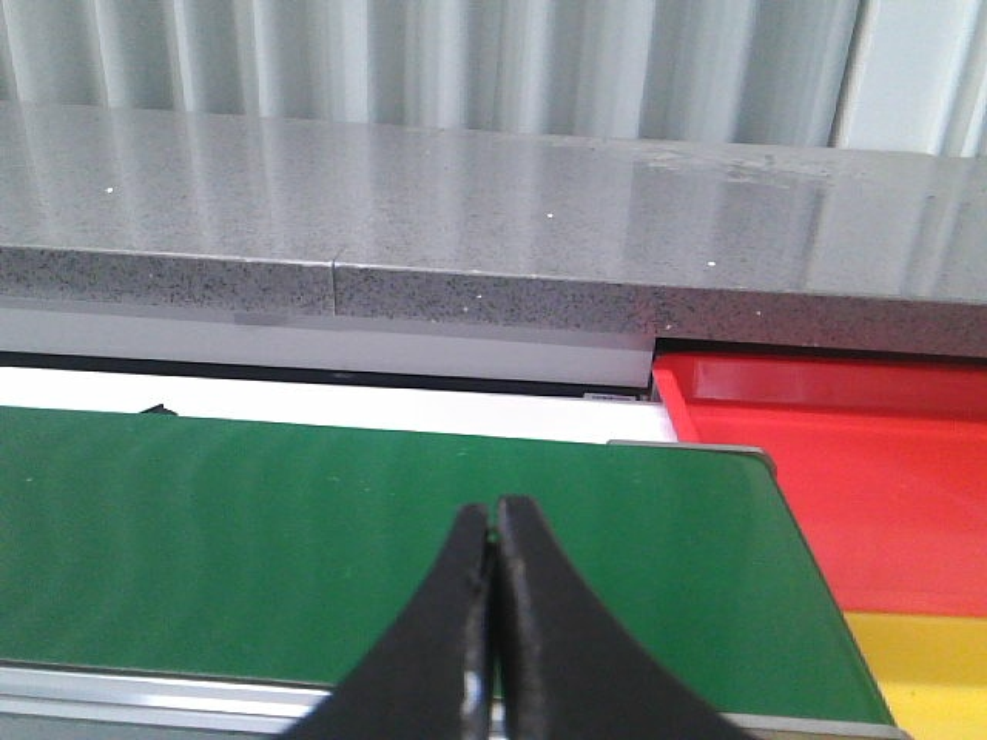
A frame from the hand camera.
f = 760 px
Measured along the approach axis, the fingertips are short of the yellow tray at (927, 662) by 6.4 inches.
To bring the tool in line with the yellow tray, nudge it right.
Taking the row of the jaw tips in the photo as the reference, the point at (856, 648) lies below it.
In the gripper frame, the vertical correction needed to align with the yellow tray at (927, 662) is 6.6 inches down.
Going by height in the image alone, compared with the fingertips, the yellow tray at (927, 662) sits lower.
